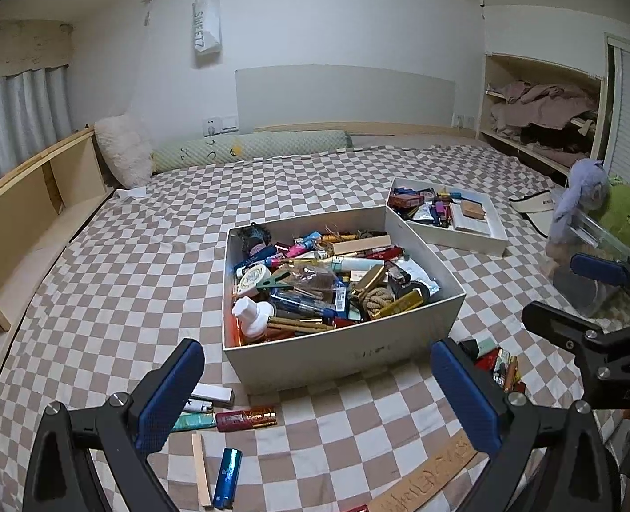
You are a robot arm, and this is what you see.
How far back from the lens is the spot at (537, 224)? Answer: 0.639 m, roughly.
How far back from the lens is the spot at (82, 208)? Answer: 0.749 m, roughly.
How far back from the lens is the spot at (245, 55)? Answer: 0.931 m, roughly.
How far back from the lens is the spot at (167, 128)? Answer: 1.031 m, roughly.
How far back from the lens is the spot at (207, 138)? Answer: 1.060 m, roughly.
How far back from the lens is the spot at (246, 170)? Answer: 0.982 m, roughly.
